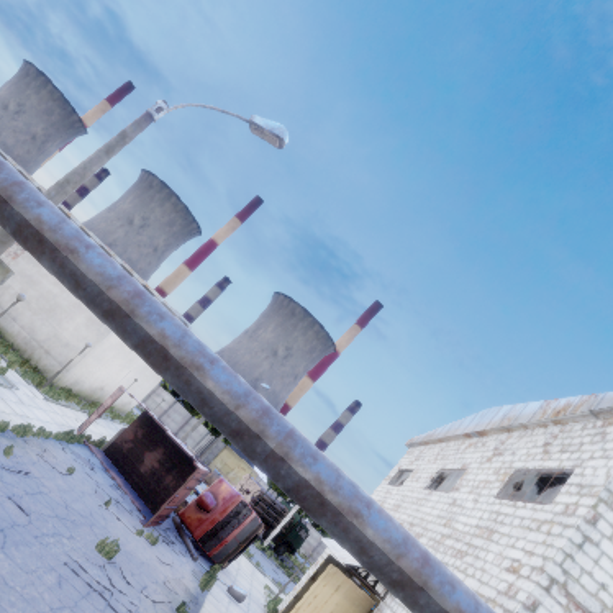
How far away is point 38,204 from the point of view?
19.4 feet

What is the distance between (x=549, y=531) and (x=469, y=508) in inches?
178

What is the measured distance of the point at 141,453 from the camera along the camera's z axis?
81.9 ft

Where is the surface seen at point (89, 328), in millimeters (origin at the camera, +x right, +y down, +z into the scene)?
(-12864, 1487, 31272)

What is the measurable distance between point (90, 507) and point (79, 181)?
1175 cm

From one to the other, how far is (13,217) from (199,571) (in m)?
19.1

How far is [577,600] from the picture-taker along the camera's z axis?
29.9ft

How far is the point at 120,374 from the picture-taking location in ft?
123

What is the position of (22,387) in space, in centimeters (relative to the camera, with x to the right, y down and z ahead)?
(-1338, 395, 2462)

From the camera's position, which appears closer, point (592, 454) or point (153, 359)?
point (153, 359)

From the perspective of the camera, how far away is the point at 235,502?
24101mm

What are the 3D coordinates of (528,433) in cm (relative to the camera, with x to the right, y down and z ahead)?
(660, 384, 1521)

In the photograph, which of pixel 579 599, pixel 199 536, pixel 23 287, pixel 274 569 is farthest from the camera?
pixel 274 569

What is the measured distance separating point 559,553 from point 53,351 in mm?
28969

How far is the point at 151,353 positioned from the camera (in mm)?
5517

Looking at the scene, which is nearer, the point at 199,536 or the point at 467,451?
the point at 467,451

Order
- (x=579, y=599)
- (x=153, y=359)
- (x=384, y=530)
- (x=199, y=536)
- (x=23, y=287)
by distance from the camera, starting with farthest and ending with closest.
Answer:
(x=23, y=287), (x=199, y=536), (x=579, y=599), (x=153, y=359), (x=384, y=530)

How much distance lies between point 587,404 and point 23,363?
2761cm

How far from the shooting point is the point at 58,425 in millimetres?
23809

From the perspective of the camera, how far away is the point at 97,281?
18.5ft

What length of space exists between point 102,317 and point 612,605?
1010cm

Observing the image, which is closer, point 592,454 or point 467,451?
point 592,454

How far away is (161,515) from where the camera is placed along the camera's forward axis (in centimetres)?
2119
